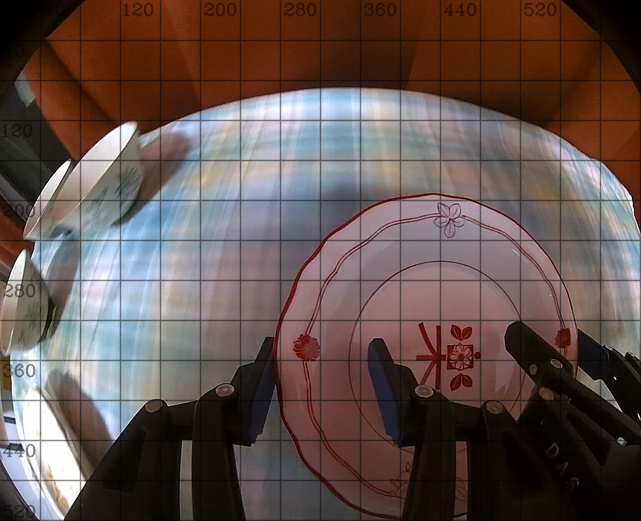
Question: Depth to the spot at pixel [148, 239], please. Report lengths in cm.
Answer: 18.1

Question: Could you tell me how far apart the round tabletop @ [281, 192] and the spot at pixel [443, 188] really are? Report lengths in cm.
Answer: 13.2

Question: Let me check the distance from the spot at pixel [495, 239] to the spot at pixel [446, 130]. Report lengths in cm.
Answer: 16.4

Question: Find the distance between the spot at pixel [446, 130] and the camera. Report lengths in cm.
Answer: 20.1

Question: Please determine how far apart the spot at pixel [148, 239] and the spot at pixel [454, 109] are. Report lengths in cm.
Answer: 34.6

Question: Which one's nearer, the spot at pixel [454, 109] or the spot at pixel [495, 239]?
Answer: spot at pixel [495, 239]

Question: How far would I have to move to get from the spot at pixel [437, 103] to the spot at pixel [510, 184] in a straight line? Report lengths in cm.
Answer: 12.3

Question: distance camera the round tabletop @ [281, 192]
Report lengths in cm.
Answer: 18.3

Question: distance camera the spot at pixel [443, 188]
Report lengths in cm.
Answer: 17.5

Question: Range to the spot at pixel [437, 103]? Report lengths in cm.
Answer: 20.3

